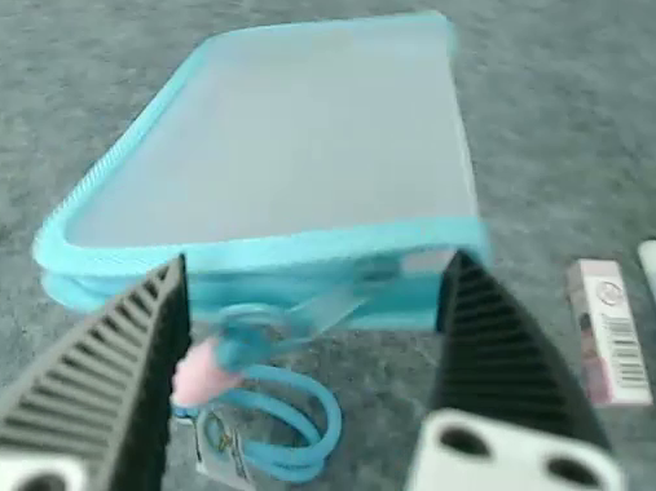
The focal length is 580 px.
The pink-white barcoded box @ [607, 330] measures 2.3 cm across.
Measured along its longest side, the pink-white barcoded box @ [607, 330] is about 5.7 cm.
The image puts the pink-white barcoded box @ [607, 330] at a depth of 23.3 cm.
